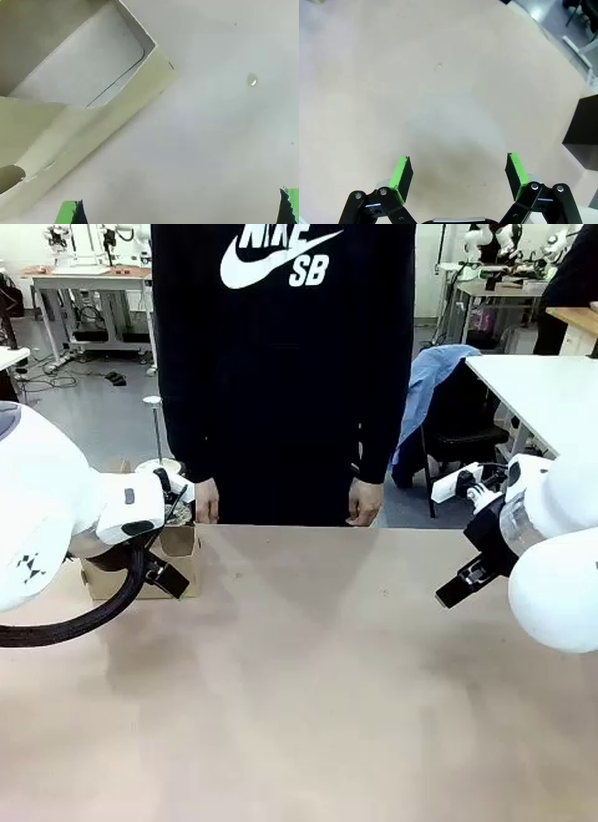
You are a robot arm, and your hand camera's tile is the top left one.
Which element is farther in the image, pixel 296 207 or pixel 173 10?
pixel 173 10

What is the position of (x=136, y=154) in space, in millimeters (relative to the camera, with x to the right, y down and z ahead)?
(-10, 31, 247)

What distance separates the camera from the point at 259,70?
0.233m

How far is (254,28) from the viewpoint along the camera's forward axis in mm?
236

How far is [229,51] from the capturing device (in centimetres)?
23.8

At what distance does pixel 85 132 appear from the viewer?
213 millimetres

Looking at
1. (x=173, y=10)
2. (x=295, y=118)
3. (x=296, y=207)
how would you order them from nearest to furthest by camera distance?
(x=296, y=207) → (x=295, y=118) → (x=173, y=10)

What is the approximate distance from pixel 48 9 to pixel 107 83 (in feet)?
0.233

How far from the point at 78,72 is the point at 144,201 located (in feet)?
0.361

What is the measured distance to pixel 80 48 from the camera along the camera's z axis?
0.262 meters

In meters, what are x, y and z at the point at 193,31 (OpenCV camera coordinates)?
(0.032, -0.060, 0.245)

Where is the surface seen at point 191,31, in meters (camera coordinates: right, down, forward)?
(0.031, -0.060, 0.245)

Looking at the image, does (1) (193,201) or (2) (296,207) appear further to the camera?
(1) (193,201)

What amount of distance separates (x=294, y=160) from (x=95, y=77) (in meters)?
0.159

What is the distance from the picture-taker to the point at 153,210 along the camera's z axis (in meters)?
0.241

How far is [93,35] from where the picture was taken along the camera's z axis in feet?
0.856

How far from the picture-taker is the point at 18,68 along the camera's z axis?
0.829 ft

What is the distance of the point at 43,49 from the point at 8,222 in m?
0.148

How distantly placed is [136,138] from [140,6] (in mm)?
100

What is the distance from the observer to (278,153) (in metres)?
0.226

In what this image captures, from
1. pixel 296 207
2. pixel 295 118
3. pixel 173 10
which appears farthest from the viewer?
pixel 173 10

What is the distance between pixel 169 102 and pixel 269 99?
72 millimetres

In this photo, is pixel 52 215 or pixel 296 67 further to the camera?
pixel 52 215
